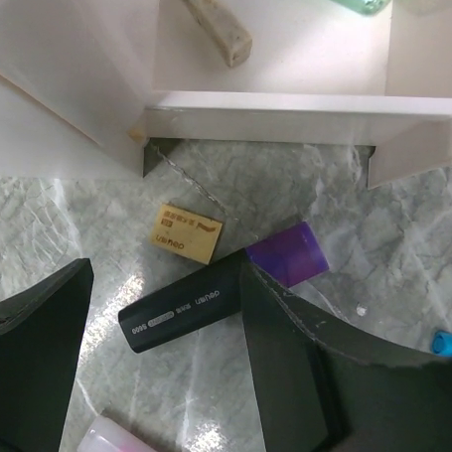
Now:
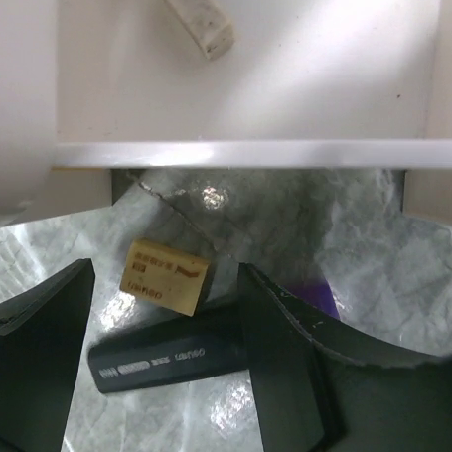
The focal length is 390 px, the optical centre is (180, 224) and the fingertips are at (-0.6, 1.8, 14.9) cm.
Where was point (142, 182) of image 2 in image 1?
[169, 159]
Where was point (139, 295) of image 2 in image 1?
[165, 246]
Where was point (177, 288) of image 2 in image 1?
[197, 240]
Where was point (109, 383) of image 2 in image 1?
[138, 340]
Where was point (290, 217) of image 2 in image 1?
[285, 190]
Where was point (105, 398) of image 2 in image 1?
[125, 347]
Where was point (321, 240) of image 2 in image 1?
[308, 208]
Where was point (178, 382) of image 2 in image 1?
[190, 331]
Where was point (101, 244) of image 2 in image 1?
[131, 210]
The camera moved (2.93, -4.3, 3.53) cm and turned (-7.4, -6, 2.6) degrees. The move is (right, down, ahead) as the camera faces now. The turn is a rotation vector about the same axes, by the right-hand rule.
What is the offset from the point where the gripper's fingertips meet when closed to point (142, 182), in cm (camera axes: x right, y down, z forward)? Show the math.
In image 1: (169, 159)
Lens distortion: small
Without the rotation = (169, 159) rotated by (7.4, 6, -2.6) degrees = (206, 105)
Shift in y = 105 - 182 = -77 px
Pixels from centre = 105 - 224 = -119 px
Depth = (focal length · move down - pixels from centre · move ahead) / shift = (390 · (-4.3) - (-119) · 3.53) / (-77) = (-1677 - (-420.07)) / (-77) = -1256.93 / (-77) = 16.3 cm
Right of the camera = (x - centre x) · depth / focal length = (142 - 180) · 16.3 / 390 = -1.6 cm
Down from the camera = (y - centre y) · depth / focal length = (182 - 224) · 16.3 / 390 = -1.8 cm
From the fingertips = (right, down, depth) - fingertips = (-1.6, -1.8, 16.3) - (-0.6, 1.8, 14.9) = (-1.0, -3.6, 1.4) cm
Between the fingers? no
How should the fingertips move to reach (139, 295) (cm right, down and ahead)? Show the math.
In image 1: (165, 246)
Lens distortion: small
Without the rotation = (165, 246) rotated by (7.4, 6, -2.6) degrees = (206, 195)
Shift in y = 195 - 295 = -100 px
Pixels from centre = 195 - 224 = -29 px
Depth = (focal length · move down - pixels from centre · move ahead) / shift = (390 · (-4.3) - (-29) · 3.53) / (-100) = (-1677 - (-102.37)) / (-100) = -1574.63 / (-100) = 15.7 cm
Right of the camera = (x - centre x) · depth / focal length = (139 - 180) · 15.7 / 390 = -1.7 cm
Down from the camera = (y - centre y) · depth / focal length = (295 - 224) · 15.7 / 390 = 2.9 cm
From the fingertips = (right, down, depth) - fingertips = (-1.7, 2.9, 15.7) - (-0.6, 1.8, 14.9) = (-1.1, 1.1, 0.8) cm
Between the fingers? maybe
